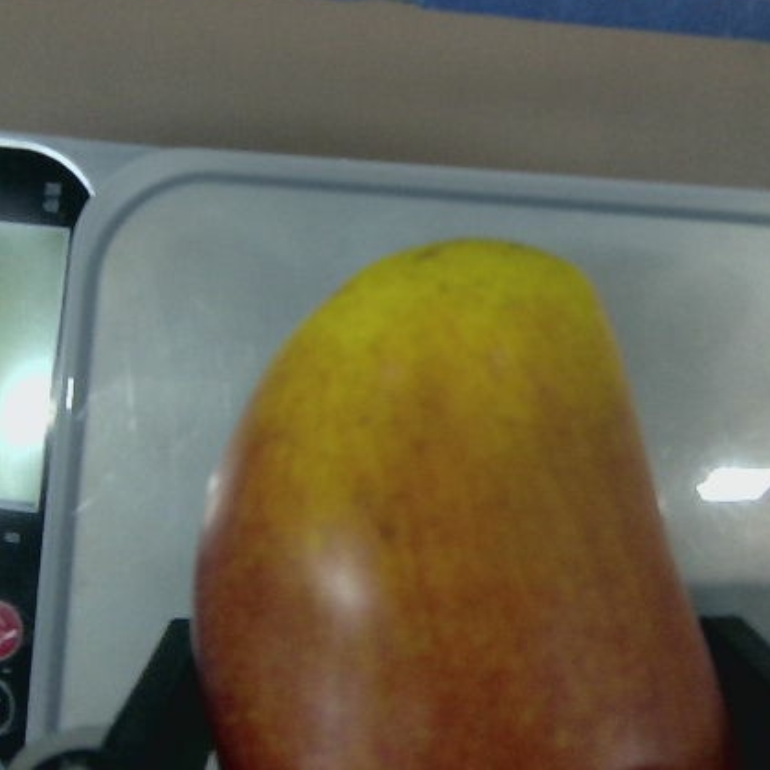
I'd like to know the vertical offset, gripper frame, from my fingers' line to the mango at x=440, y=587. Report lengths in centimeters. Roughly is fine.

up 3

How far back from the lens is the mango? Report lengths in centimeters. Roughly is fine. Number only.

10

